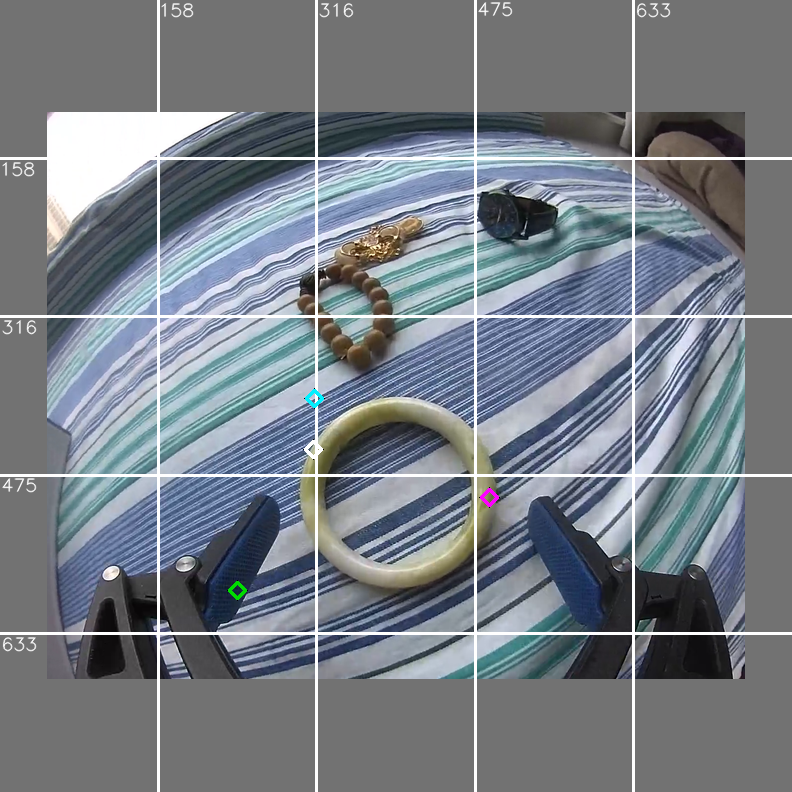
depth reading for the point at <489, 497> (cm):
11
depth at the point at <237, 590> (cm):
7
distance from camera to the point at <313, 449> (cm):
13
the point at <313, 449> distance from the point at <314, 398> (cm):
3
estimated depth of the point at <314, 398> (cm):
15
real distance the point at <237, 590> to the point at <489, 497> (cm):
9
